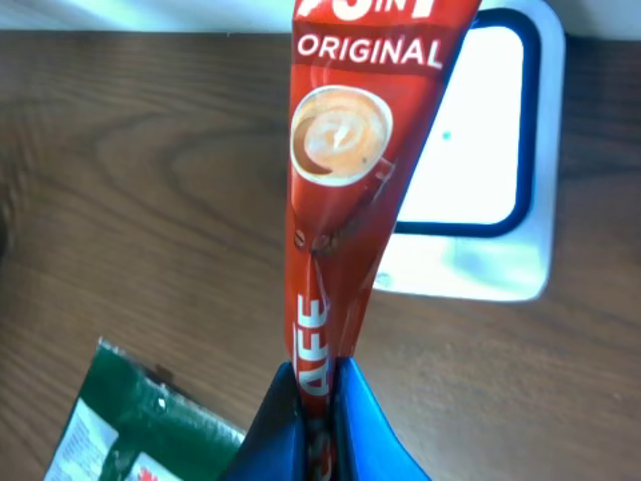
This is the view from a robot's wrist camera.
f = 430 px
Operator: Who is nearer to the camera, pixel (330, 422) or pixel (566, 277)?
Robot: pixel (330, 422)
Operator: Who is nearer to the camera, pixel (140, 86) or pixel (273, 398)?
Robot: pixel (273, 398)
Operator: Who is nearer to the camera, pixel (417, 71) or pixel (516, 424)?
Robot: pixel (417, 71)
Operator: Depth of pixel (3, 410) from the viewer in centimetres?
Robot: about 34.1 cm
